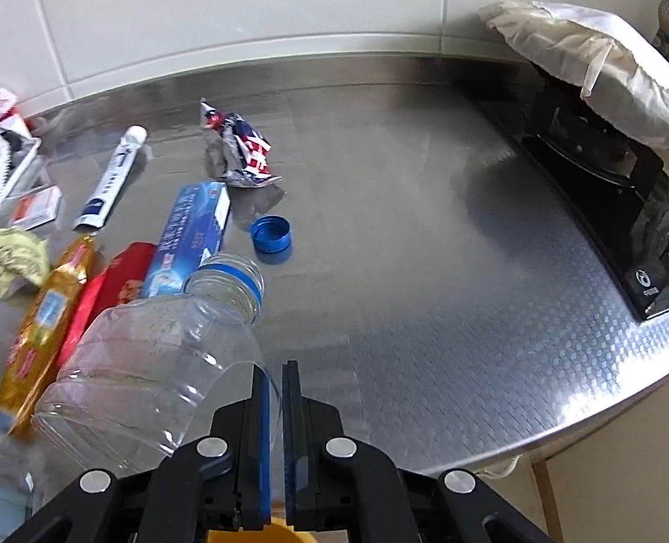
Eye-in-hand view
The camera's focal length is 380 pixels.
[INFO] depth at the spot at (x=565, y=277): 29.0 centimeters.
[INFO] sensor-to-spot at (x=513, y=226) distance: 33.0 centimeters.
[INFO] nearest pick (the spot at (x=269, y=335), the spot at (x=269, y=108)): The spot at (x=269, y=335).
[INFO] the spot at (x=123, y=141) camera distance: 39.4 centimeters.
